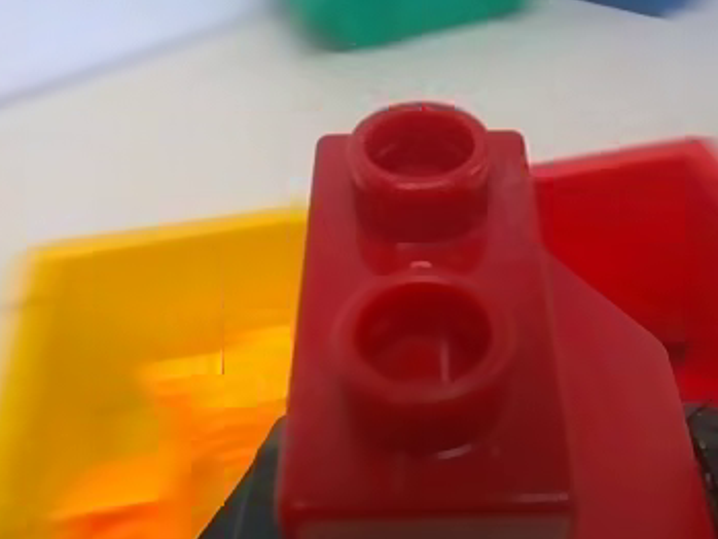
viewer distance to the point at (301, 348)	66 mm
depth at the point at (710, 9)	567 mm
Euclidean distance the point at (155, 457) to the point at (301, 348)	195 mm
the point at (609, 326) distance from viewpoint	77 mm
the point at (321, 264) z distance from camera	69 mm
farthest of the point at (155, 457) and the point at (359, 352)	the point at (155, 457)
depth reading for the point at (348, 297)	67 mm
direct distance the point at (321, 264)–the point at (710, 9)	585 mm
